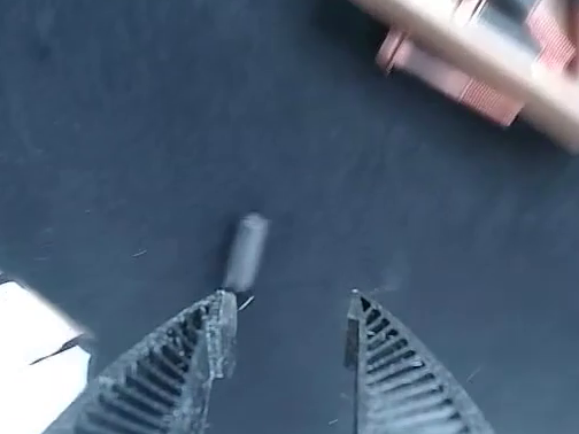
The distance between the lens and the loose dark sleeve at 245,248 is 27.4cm.
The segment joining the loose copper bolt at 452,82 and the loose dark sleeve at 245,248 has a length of 13.0cm.
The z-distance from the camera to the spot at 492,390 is 27.6cm.
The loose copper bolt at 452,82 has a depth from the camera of 25.6cm.
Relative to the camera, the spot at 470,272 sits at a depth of 27.1cm.
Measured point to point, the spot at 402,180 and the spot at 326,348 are 9.7cm apart.
